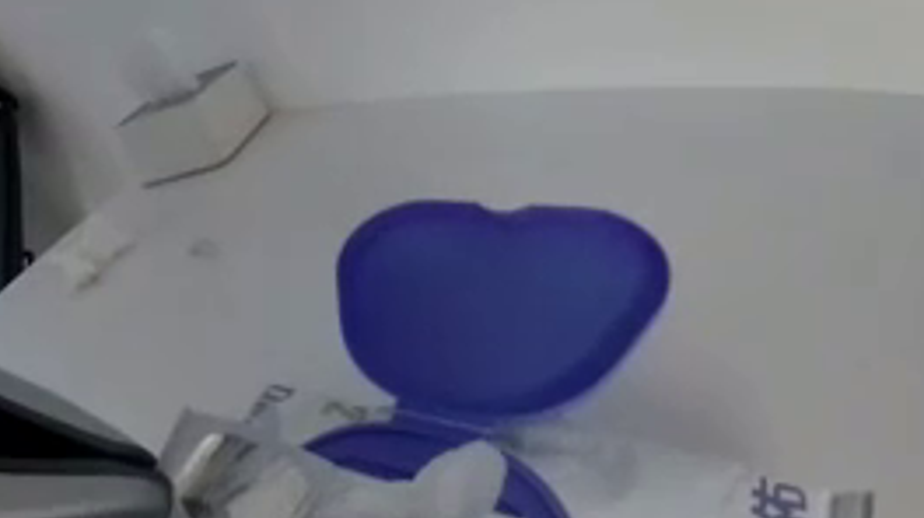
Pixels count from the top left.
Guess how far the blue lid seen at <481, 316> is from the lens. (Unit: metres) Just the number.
0.165

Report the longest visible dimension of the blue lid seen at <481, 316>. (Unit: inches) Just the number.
3.9

